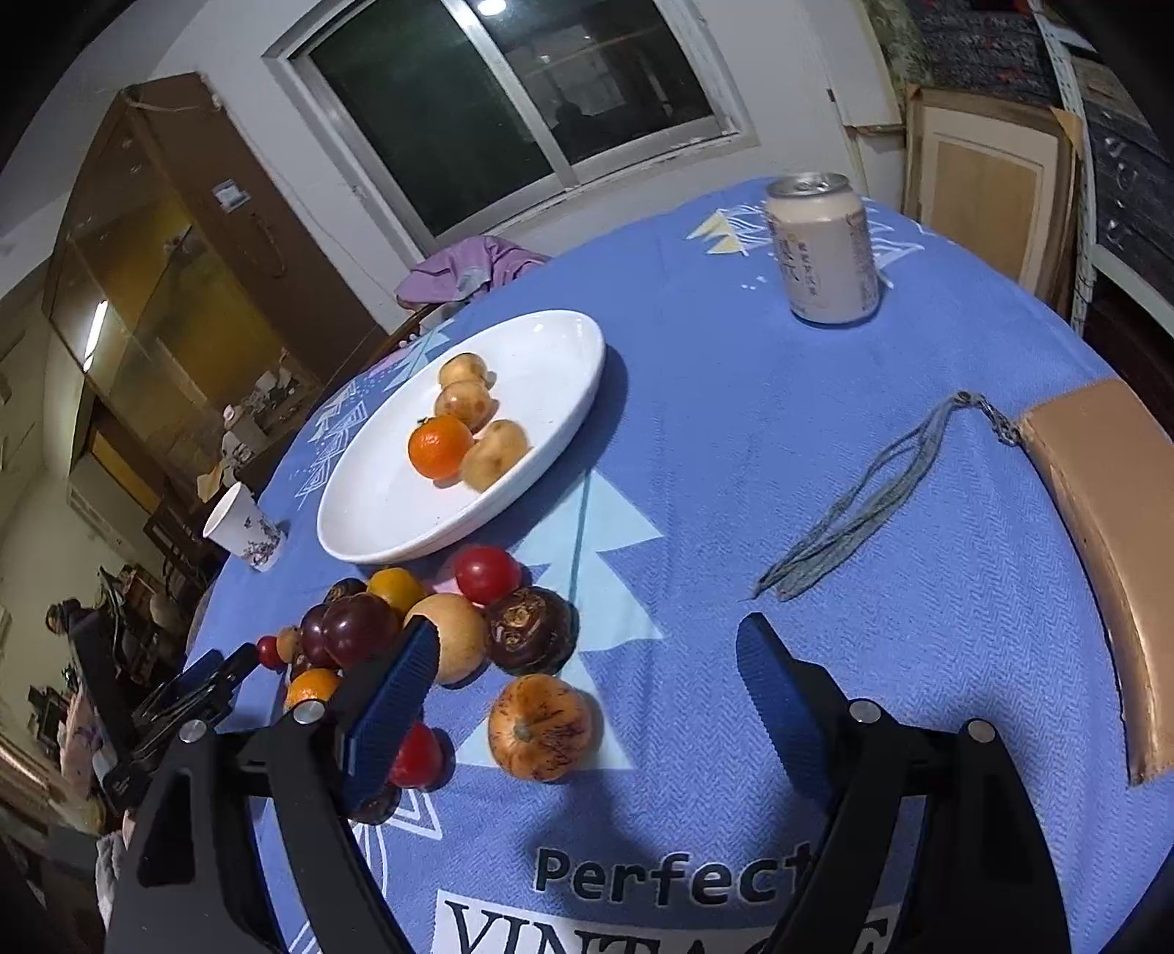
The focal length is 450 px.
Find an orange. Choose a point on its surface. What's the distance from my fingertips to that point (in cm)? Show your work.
Where the fingertips would meet: pixel (593, 625), depth ≈ 12.9 cm
Orange: pixel (438, 445), depth ≈ 28.2 cm
Forward = object depth − fingertip depth = 28.2 − 12.9 = 15.3 cm
Right of the fingertips ≈ -10.0 cm
Down from the fingertips ≈ -7.2 cm
Distance = √(forward² + right² + down²) = √(15.3² + (-10.0)² + (-7.2)²) = 19.6 cm
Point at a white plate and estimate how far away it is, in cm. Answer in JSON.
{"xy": [381, 511], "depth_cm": 32.4}
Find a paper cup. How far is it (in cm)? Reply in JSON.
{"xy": [238, 525], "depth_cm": 36.2}
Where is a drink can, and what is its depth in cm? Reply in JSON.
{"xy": [817, 216], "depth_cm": 19.0}
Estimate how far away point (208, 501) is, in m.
1.264
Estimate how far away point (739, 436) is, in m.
0.222
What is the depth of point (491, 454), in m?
0.239
